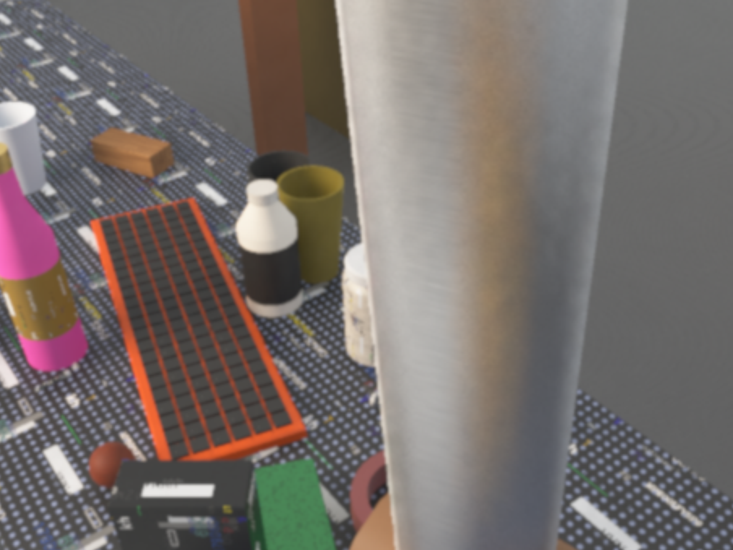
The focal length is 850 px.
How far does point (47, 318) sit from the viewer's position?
81.3 centimetres

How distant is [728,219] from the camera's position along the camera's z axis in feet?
8.019

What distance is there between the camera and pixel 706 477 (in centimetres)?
170.1

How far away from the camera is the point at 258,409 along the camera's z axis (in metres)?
0.775

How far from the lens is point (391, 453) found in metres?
0.354

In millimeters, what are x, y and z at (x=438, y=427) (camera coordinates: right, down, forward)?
(27, 57, 315)

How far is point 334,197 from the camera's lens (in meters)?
0.890

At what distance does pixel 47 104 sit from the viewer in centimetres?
134.5

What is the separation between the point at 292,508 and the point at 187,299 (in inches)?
12.44

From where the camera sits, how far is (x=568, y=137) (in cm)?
23.7

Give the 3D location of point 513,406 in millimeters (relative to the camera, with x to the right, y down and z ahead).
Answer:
(52, 47, 301)
